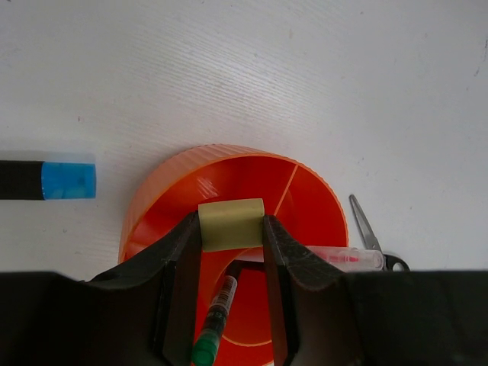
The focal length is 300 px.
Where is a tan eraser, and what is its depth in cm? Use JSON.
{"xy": [231, 223], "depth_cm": 14.0}
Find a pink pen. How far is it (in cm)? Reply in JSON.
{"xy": [347, 258], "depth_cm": 12.4}
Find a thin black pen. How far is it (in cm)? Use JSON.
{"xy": [215, 316], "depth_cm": 13.4}
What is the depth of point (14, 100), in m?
0.197
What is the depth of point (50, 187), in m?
0.201
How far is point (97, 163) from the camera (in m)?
0.223
